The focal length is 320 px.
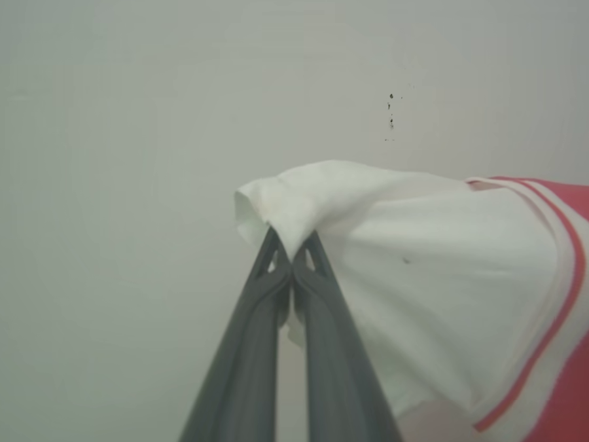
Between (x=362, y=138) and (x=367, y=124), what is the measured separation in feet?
0.08

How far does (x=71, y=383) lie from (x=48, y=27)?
416 millimetres

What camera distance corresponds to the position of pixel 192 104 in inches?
14.58

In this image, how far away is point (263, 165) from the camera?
0.34m

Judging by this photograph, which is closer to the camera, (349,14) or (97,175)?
(97,175)

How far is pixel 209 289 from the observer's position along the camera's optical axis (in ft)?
1.17

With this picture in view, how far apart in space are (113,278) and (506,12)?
2.059 ft

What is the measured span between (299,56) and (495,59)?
0.945 feet

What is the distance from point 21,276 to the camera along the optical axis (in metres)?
0.35

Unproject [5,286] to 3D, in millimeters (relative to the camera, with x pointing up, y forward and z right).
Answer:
(-74, 356, -325)

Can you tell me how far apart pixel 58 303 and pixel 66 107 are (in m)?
0.22

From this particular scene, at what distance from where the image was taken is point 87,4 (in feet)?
1.18

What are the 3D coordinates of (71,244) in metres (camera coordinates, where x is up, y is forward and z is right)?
(-0.025, 0.349, -0.242)

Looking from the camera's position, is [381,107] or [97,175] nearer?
[97,175]

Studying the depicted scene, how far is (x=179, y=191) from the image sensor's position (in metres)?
0.35

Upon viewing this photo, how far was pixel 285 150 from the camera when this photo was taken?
0.34 metres

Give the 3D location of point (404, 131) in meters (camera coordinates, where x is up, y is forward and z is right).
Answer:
(0.116, 0.407, 0.141)

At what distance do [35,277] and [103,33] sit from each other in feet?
0.95

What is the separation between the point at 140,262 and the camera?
0.35m

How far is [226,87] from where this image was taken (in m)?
0.38
